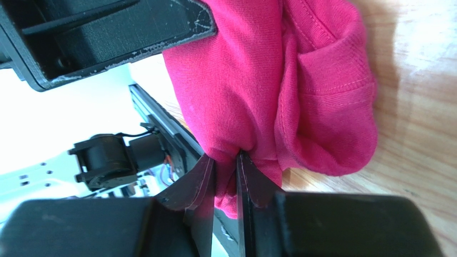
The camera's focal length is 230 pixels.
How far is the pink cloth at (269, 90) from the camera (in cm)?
11.3
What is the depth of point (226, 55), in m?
0.111
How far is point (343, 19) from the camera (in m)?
0.089
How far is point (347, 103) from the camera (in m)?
0.095
